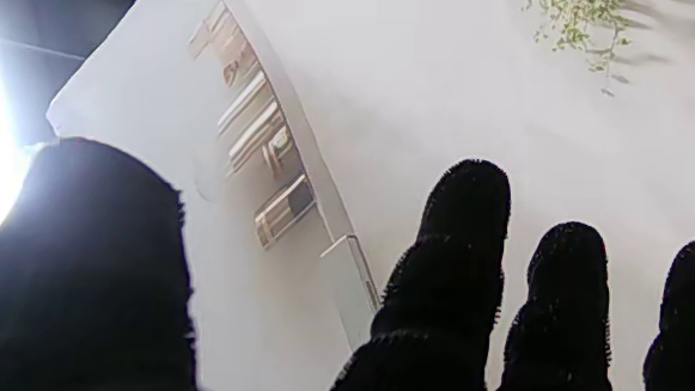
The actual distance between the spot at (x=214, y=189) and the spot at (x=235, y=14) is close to 0.30 m.
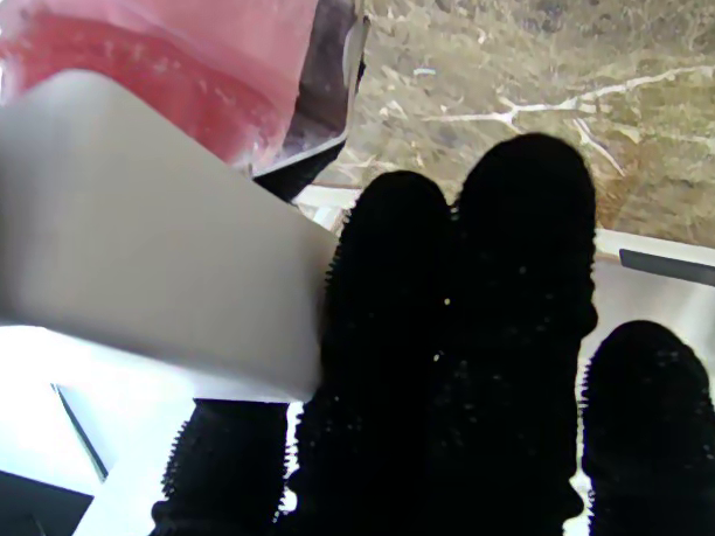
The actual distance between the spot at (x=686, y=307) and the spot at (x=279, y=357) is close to 0.63 m.
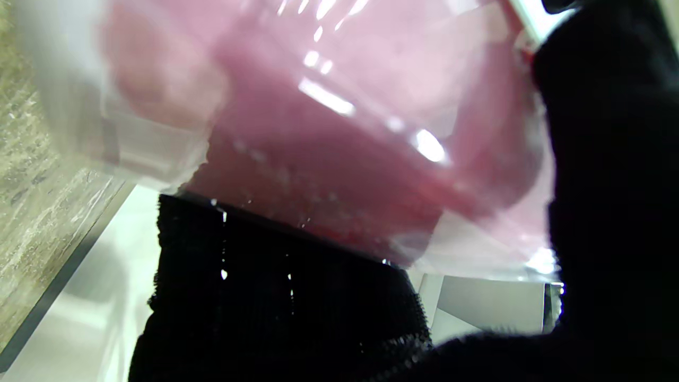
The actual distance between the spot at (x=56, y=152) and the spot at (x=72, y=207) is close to 0.11 m.
